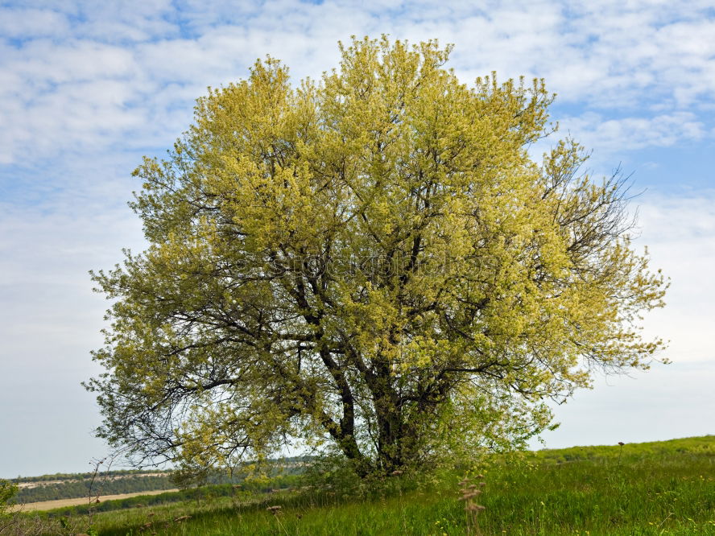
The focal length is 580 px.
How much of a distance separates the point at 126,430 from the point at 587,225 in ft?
57.6

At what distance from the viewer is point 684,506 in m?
10.9

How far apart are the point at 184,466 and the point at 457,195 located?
10.2 meters

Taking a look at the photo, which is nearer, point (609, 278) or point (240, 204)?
point (240, 204)

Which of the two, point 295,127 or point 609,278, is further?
point 609,278

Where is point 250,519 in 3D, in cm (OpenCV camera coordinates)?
(-234, 551, 1282)

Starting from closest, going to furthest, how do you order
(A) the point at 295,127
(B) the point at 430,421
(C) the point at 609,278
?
(B) the point at 430,421
(A) the point at 295,127
(C) the point at 609,278

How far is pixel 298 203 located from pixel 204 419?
6.17m

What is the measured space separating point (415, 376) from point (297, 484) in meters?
4.41

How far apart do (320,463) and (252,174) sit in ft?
26.2

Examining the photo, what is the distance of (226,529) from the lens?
1166 centimetres

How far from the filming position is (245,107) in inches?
744

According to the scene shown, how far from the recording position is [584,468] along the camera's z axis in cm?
1599

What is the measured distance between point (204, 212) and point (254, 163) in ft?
15.2

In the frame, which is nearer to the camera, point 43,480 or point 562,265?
point 562,265

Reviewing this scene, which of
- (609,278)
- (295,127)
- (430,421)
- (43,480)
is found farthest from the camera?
(43,480)

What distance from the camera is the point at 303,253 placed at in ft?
53.9

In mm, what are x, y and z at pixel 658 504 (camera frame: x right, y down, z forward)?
(5678, 4460, 10969)

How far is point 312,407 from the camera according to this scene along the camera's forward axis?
1553 cm

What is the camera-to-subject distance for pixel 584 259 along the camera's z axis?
872 inches

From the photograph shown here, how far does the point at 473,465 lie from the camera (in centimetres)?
1508

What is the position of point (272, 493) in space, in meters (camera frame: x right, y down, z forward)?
(-2.56, 6.82, 17.67)

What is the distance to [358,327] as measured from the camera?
1415 centimetres
